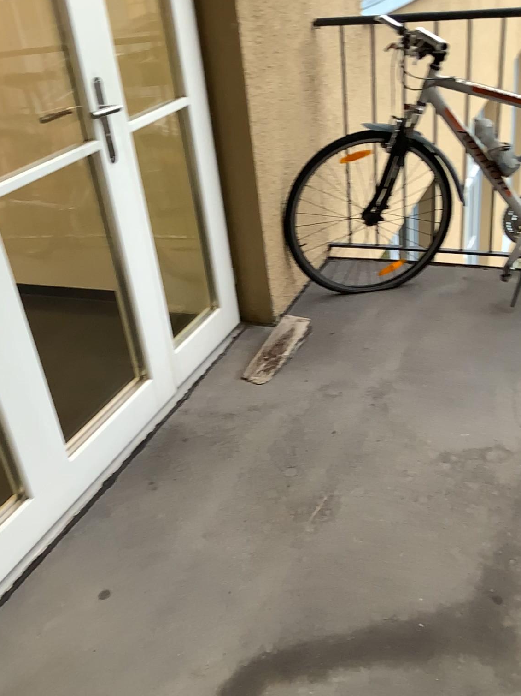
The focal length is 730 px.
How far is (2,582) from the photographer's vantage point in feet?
6.15

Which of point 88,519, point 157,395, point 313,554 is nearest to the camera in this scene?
point 313,554

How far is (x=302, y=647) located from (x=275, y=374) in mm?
1188

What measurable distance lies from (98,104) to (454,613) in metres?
1.61

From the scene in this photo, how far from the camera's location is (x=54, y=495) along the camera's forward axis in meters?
2.00

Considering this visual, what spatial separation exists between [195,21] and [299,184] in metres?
0.70

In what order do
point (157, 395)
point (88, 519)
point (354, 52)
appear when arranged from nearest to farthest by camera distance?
1. point (88, 519)
2. point (157, 395)
3. point (354, 52)

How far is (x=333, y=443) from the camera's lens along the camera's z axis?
2261mm

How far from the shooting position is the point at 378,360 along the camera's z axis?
2.66 m

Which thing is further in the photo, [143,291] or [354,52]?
[354,52]

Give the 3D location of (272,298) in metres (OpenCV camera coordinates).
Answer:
(0.05, -0.20, 2.98)

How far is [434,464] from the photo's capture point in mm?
2119

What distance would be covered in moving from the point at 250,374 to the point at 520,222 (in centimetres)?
121

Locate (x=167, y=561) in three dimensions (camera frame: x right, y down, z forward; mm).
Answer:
(-240, 554, 1899)

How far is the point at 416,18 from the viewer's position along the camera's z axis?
10.5 feet

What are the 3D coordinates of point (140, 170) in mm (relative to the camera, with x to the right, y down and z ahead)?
(-486, -718, 2991)

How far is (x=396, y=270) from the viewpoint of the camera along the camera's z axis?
3.22 m

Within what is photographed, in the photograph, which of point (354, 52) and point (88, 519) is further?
point (354, 52)

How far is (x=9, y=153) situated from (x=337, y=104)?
147 centimetres

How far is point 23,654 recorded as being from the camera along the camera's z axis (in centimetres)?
169

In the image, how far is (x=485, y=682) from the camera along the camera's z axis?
1.49 meters

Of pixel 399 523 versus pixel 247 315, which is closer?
pixel 399 523

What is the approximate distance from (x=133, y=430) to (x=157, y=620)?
727 mm
